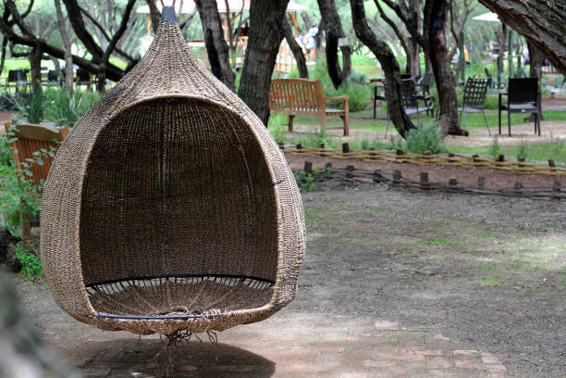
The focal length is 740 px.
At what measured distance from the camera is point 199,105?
454 centimetres

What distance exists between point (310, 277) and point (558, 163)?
583 centimetres

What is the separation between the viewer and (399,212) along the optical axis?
26.4ft

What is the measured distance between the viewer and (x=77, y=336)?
14.4 ft

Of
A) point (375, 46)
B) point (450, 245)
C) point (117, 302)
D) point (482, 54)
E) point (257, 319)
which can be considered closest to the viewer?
point (257, 319)

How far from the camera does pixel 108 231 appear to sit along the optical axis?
186 inches

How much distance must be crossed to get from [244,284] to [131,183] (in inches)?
39.6

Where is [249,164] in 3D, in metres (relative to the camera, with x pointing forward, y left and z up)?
(4.66, 0.21, 0.16)

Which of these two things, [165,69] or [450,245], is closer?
[165,69]

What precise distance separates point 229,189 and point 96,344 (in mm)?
1291

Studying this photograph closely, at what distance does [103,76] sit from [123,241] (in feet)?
32.8

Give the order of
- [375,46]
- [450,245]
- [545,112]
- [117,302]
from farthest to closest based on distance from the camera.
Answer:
[545,112], [375,46], [450,245], [117,302]

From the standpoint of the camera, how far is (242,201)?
188 inches

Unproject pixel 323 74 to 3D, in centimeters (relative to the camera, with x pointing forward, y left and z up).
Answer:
(2264, -124, 352)

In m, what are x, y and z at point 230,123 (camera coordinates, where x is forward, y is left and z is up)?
(4.57, 0.32, 0.40)

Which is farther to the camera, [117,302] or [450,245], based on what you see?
[450,245]

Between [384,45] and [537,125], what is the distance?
160 inches

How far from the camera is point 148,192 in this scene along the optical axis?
16.0 ft

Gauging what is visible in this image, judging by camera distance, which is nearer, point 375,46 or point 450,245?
point 450,245

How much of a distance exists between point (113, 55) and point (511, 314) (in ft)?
136

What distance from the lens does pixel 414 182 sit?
29.7ft

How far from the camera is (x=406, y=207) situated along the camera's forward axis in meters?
8.30

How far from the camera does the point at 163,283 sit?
4.74 meters
